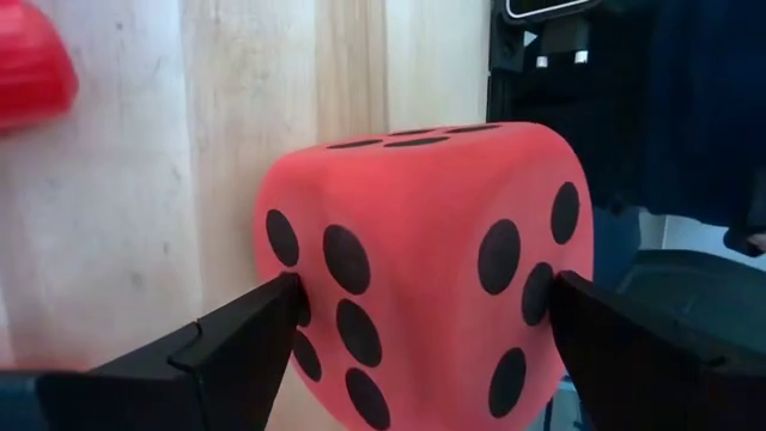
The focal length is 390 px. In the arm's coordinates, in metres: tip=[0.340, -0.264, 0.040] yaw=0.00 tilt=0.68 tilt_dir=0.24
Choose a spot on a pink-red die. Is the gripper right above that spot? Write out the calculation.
Pink-red die: at (418, 269)
Spot straight below the gripper: (422, 286)
Gap right in the image ≈ -0.024 m
Gap up in the image ≈ 0.016 m
Image right, in the arm's axes = (cos(yaw), sin(yaw)) = (cos(0.00), sin(0.00)) = (1.000, 0.000)
Image up, in the arm's axes = (-sin(yaw), cos(yaw)) = (0.000, 1.000)
Move = gap right × image right + gap up × image up = -0.024 × (1.000, 0.000) + 0.016 × (0.000, 1.000) = (-0.024, 0.016) m
Goal = tip + move = (0.340, -0.264) + (-0.024, 0.016) = (0.316, -0.248) m
Length of the move = √((-0.024)² + 0.016²) = 0.029 m
Lined up (within 0.02 m)? 0.029 ≥ 0.02, so no
